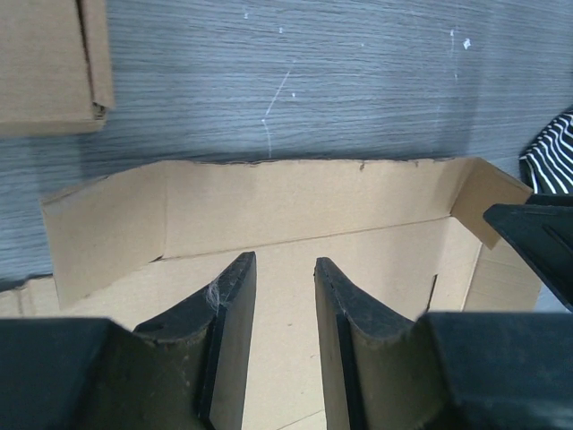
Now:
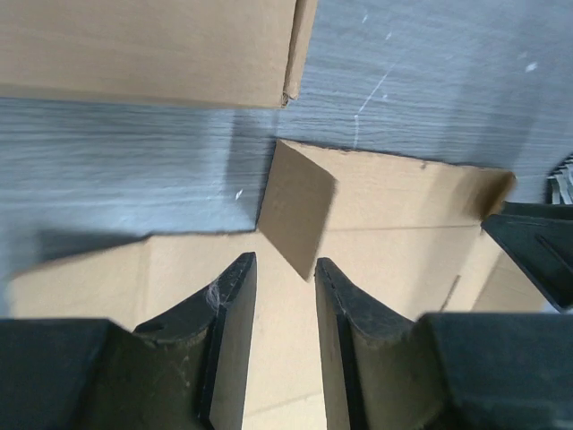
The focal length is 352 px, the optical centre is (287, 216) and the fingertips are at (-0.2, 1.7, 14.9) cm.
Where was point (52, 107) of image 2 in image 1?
out of view
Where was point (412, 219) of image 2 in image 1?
[359, 221]
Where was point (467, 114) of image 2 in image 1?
[403, 102]
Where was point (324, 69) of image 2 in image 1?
[210, 75]
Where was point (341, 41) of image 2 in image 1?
[223, 43]
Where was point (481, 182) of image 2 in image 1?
[441, 173]
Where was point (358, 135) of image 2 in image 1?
[271, 141]
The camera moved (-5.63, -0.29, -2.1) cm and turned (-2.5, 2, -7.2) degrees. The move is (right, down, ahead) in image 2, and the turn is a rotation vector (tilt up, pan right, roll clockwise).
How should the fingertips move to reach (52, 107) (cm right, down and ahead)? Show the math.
In image 1: out of view, so can't triangulate
Estimated depth ≈ 14.2 cm
Right of the camera ≈ -9.6 cm
Down from the camera ≈ -4.5 cm
From the fingertips = (right, down, depth) - fingertips = (-9.6, -4.5, 14.2) - (-0.2, 1.7, 14.9) = (-9.4, -6.2, -0.7) cm
Would the fingertips close on that exact spot? no
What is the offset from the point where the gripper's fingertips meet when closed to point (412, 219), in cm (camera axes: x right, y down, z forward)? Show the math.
In image 1: (359, 221)
Lens distortion: small
Corrected for the turn = (359, 221) rotated by (2.5, -2, 7.2) degrees = (346, 214)
Disparity in x = 346 - 412 = -66 px
Pixels from centre = 346 - 287 = 59 px
Depth = (focal length × move right - pixels from centre × move ahead) / disparity = (352 × (-5.63) - 59 × (-2.1)) / (-66) = (-1981.76 - (-123.9)) / (-66) = -1857.86 / (-66) = 28.1 cm
Right of the camera = (x - centre x) × depth / focal length = (412 - 287) × 28.1 / 352 = 10.0 cm
Down from the camera = (y - centre y) × depth / focal length = (219 - 216) × 28.1 / 352 = 0.2 cm
From the fingertips = (right, down, depth) - fingertips = (10.0, 0.2, 28.1) - (-0.2, 1.7, 14.9) = (10.2, -1.5, 13.2) cm
Would the fingertips close on that exact spot? no
